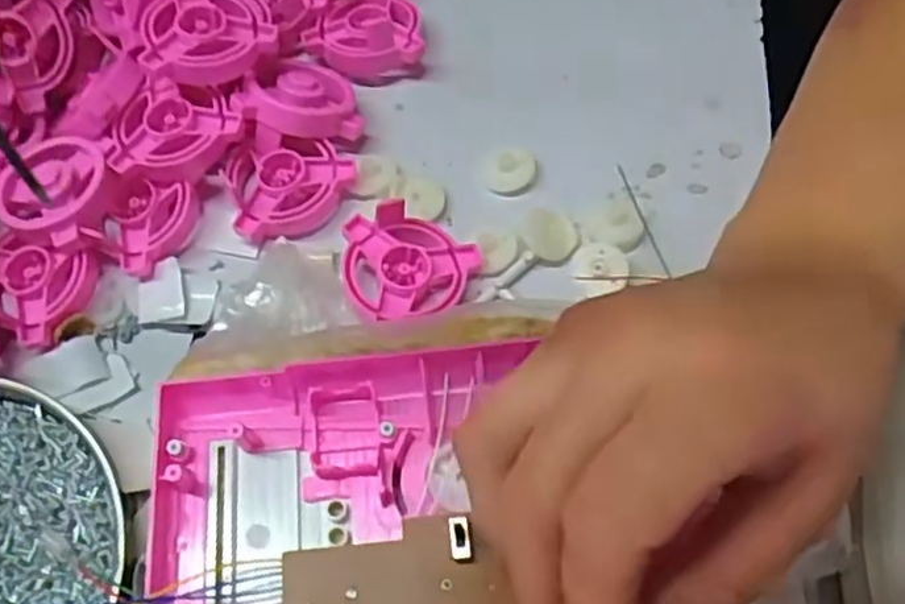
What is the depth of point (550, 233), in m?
0.339
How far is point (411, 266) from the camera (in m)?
0.316
